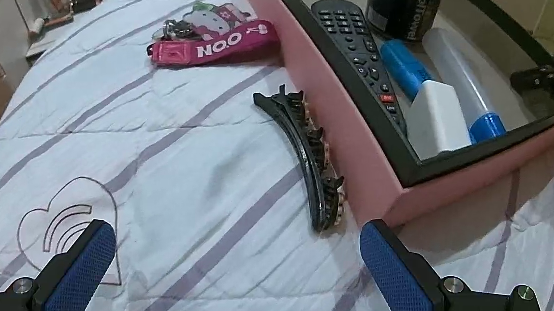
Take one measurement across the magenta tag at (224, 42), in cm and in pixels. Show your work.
Actual size: about 9.7 cm
Edge pixels: (151, 59), (275, 31)
Size in the image = sqrt((275 - 151)^2 + (59 - 31)^2) = 127 px
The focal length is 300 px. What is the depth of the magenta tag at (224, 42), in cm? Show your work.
Distance = focal length * actual size / size in the image = 300 * 9.7 / 127 = 22.9 cm
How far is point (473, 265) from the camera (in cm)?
11.0
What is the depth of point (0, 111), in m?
0.754
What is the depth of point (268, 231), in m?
0.137
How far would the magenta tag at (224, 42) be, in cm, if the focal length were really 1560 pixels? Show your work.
Distance = focal length * actual size / size in the image = 1560 * 9.7 / 127 = 119.1 cm
